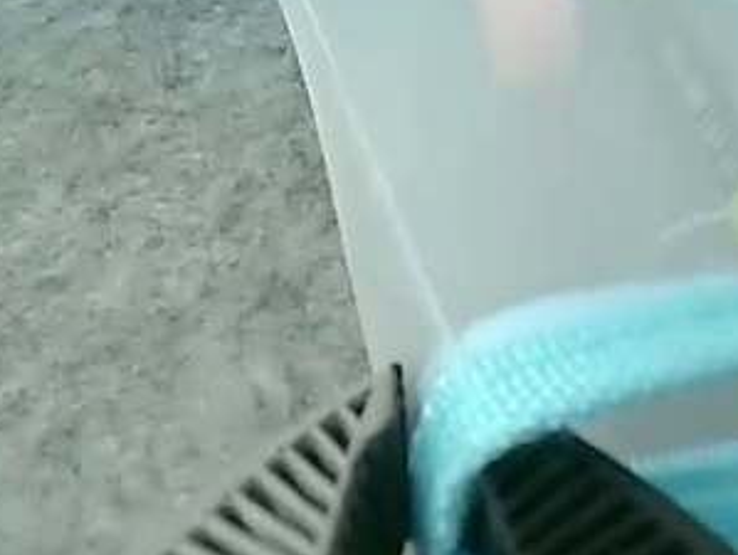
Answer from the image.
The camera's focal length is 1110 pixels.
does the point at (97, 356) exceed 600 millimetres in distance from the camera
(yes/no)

No

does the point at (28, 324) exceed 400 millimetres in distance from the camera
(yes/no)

No

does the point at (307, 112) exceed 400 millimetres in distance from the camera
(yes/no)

No

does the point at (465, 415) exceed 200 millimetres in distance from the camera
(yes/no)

No

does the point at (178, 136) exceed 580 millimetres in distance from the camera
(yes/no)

No

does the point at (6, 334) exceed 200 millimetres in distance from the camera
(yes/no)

Yes

